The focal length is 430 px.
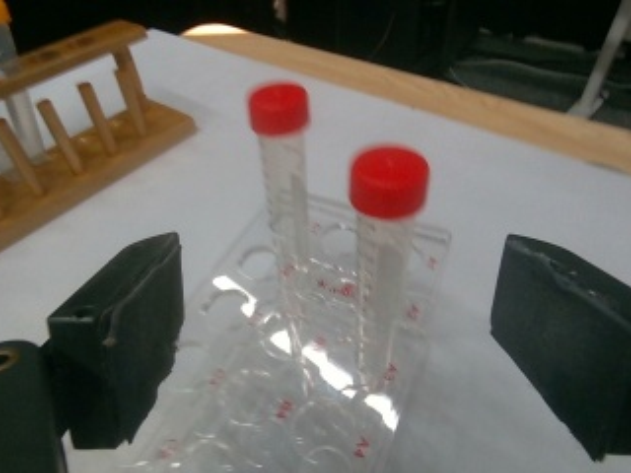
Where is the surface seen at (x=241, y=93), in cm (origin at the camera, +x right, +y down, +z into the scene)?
(-7.3, -14.1, 41.8)

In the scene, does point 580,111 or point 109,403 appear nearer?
point 109,403

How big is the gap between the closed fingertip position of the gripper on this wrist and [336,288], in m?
0.132

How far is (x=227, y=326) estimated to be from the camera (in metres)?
0.228

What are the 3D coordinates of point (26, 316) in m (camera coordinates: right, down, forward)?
(-0.167, 0.046, 0.238)

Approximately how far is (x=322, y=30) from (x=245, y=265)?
141.4 centimetres

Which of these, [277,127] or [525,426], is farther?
[525,426]

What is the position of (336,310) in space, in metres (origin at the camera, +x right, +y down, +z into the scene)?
(0.011, 0.040, 0.232)

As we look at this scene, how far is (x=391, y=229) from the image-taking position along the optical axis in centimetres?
11.5

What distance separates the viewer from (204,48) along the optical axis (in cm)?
50.8

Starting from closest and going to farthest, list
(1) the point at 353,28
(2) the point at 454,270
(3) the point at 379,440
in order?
(3) the point at 379,440
(2) the point at 454,270
(1) the point at 353,28

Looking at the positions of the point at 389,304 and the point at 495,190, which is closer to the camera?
the point at 389,304

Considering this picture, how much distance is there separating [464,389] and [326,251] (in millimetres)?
108

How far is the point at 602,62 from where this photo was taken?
1391 millimetres

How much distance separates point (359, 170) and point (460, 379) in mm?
136

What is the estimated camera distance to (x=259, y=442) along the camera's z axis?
7.34 inches

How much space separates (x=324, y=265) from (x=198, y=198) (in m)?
0.113

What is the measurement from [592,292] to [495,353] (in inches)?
6.05

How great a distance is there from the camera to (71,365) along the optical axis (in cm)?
6.2

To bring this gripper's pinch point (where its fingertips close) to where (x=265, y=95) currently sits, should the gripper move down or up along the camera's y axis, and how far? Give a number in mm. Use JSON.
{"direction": "up", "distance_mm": 56}

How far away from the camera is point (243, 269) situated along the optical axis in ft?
0.841

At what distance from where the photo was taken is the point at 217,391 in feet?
0.662

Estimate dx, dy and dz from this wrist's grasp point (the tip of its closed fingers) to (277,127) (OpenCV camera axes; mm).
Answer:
(-16, -44, 27)

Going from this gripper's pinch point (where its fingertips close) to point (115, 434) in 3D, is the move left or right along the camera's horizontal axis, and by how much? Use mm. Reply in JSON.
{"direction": "left", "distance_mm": 35}

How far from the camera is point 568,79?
169.7cm

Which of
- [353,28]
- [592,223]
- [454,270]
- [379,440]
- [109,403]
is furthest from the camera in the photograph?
[353,28]

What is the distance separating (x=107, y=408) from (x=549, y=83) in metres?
1.974
